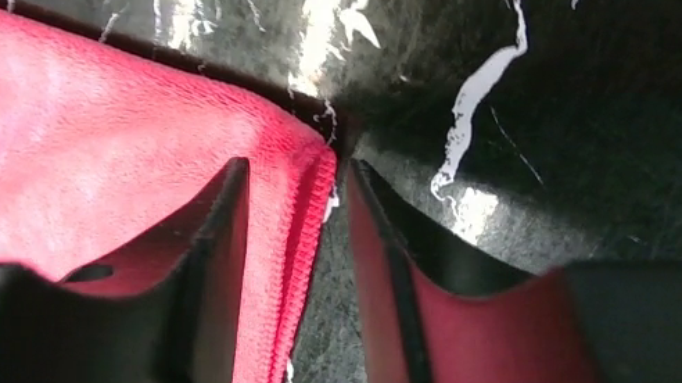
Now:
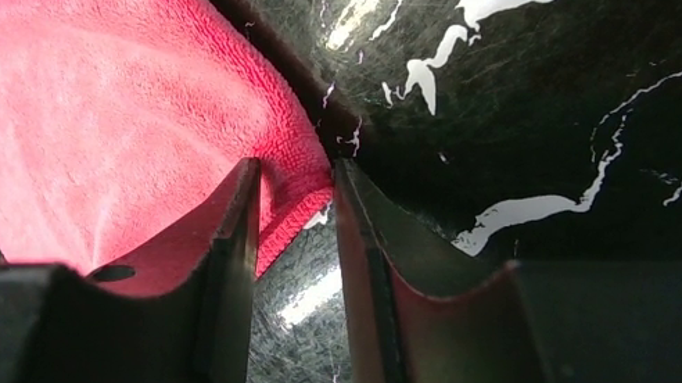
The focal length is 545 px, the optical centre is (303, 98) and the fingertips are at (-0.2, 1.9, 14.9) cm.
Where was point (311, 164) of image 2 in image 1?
[305, 137]
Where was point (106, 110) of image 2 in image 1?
[101, 225]
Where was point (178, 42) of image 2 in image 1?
[147, 105]
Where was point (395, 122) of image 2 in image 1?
[353, 72]
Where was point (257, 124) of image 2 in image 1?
[243, 135]
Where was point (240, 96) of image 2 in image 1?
[218, 124]
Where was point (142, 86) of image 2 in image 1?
[128, 174]
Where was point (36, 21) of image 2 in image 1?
[8, 171]
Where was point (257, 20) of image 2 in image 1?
[206, 59]
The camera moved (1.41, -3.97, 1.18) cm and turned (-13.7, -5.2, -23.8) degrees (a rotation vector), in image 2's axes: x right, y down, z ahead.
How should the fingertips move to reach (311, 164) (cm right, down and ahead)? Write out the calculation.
Same point in image 1: (305, 137)
Lens distortion: small
With the camera's turn undone = (305, 137) rotated by (13.7, 5.2, 23.8) degrees = (365, 17)
Disparity in y = 17 - 164 = -147 px
Pixels from centre = 17 - 98 = -81 px
Depth = (focal length × move down - pixels from centre × move ahead) / disparity = (545 × (-3.97) - (-81) × 1.18) / (-147) = (-2163.65 - (-95.58)) / (-147) = -2068.07 / (-147) = 14.1 cm
Right of the camera = (x - centre x) × depth / focal length = (311 - 303) × 14.1 / 545 = 0.2 cm
Down from the camera = (y - centre y) × depth / focal length = (164 - 98) × 14.1 / 545 = 1.7 cm
Offset = (right, down, depth) - fingertips = (0.2, 1.7, 14.1) - (-0.2, 1.9, 14.9) = (0.4, -0.2, -0.8) cm
Between the fingers? yes
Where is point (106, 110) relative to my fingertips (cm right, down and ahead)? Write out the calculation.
Same point in image 1: (101, 225)
Lens distortion: small
With the camera's turn undone = (101, 225) rotated by (13.7, 5.2, 23.8) degrees = (150, 16)
Disparity in y = 16 - 110 = -94 px
Pixels from centre = 16 - 98 = -82 px
Depth = (focal length × move down - pixels from centre × move ahead) / disparity = (545 × (-3.97) - (-82) × 1.18) / (-94) = (-2163.65 - (-96.76)) / (-94) = -2066.89 / (-94) = 22.0 cm
Right of the camera = (x - centre x) × depth / focal length = (106 - 303) × 22.0 / 545 = -8.0 cm
Down from the camera = (y - centre y) × depth / focal length = (110 - 98) × 22.0 / 545 = 0.5 cm
Offset = (right, down, depth) - fingertips = (-8.0, 0.5, 22.0) - (-0.2, 1.9, 14.9) = (-7.8, -1.4, 7.1) cm
Between the fingers? no
